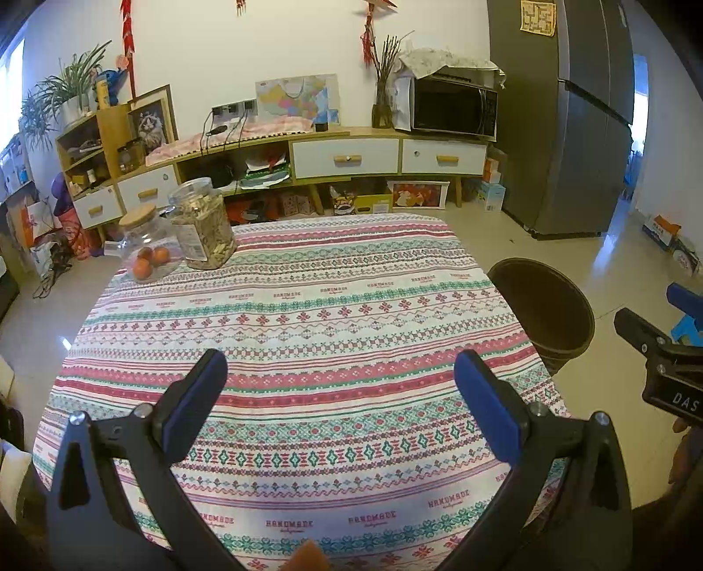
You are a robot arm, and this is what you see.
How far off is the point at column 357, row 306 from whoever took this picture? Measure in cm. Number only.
36.9
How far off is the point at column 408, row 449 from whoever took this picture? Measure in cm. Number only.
21.2
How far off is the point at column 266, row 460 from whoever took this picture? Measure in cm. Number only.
20.7
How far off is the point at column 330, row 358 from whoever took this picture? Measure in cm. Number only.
30.4
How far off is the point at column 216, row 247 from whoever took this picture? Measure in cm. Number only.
44.1
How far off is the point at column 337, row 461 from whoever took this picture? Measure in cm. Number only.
20.7
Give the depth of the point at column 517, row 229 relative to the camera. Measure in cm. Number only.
117.2
